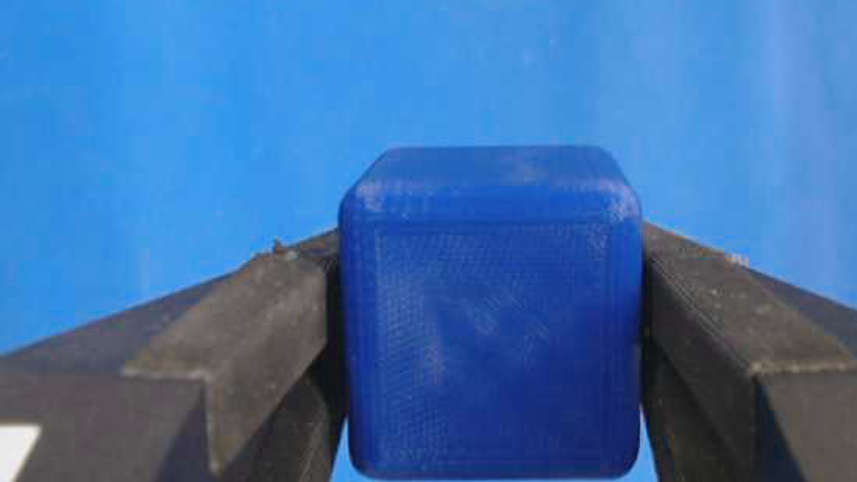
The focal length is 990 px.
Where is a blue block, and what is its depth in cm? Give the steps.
Pixel: (492, 312)
Endpoints: (344, 313), (640, 313)
Span in the image = 640 - 344 = 296 px
Real span ≈ 3.9 cm
Depth = focal length × real span / span in the image = 990 × 3.9 / 296 = 13.0 cm
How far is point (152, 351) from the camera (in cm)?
10.0
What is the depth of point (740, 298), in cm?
11.6
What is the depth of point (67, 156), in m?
0.34
